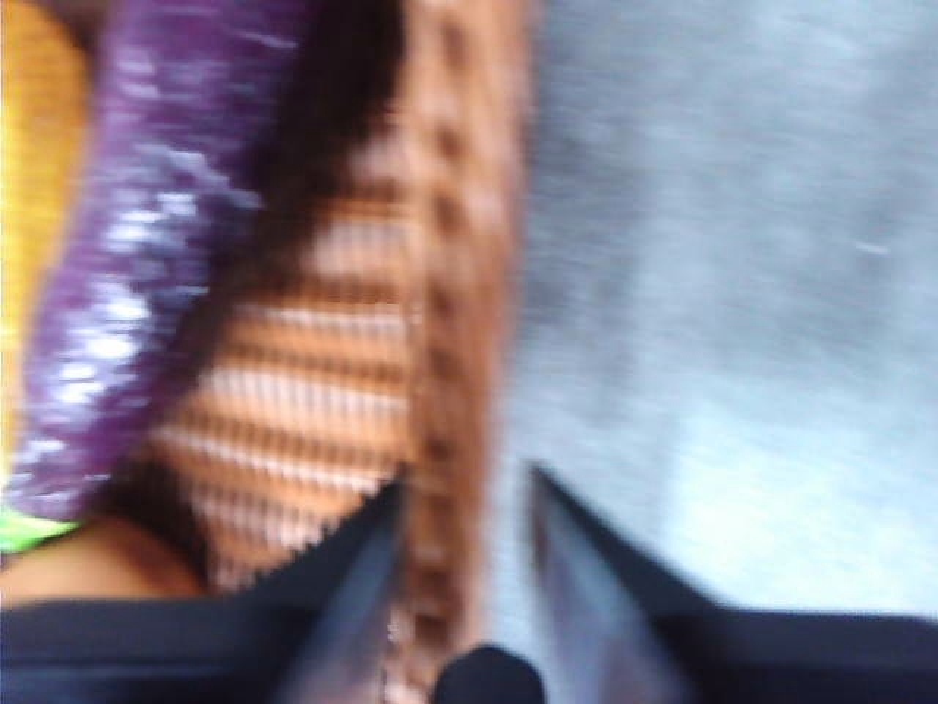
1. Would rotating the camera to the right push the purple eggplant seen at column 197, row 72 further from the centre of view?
Yes.
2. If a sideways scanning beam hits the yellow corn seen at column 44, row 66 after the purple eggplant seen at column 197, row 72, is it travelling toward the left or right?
Left.
